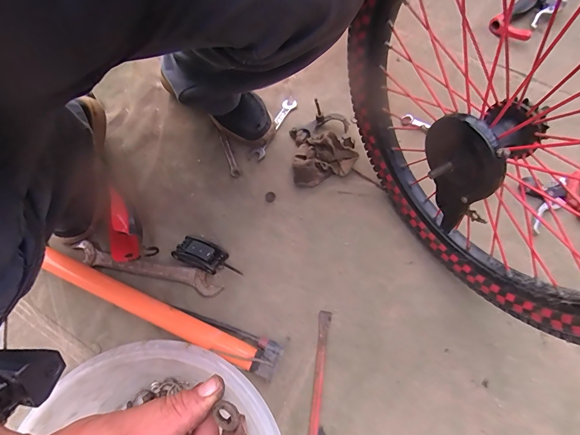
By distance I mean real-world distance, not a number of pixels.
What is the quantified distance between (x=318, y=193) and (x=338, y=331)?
0.800ft

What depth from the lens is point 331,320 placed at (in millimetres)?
552

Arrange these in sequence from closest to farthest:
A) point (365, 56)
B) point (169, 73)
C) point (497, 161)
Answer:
point (497, 161)
point (365, 56)
point (169, 73)

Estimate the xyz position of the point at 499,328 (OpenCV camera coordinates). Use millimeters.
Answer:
(330, 174, 536)

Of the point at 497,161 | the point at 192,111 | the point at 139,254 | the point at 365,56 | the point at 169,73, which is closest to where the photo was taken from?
the point at 497,161

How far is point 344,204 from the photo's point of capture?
623mm

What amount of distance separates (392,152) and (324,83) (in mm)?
258

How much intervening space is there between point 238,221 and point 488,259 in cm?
39.9

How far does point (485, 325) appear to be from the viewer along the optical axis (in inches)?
21.16

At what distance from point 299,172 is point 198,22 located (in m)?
0.327

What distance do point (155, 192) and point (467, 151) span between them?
1.727 ft

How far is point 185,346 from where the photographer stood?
1.457 feet

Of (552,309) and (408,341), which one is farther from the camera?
(408,341)

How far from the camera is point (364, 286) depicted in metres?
0.564

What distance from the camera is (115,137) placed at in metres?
0.679

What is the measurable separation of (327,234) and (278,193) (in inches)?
4.73

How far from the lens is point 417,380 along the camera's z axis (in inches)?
20.23

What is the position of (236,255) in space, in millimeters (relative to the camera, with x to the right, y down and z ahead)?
(-94, 67, 591)

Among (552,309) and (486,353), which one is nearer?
(552,309)

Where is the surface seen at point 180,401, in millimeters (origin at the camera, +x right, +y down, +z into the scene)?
(-63, 106, 195)

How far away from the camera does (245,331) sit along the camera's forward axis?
1.782 feet

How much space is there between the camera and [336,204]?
2.036 feet
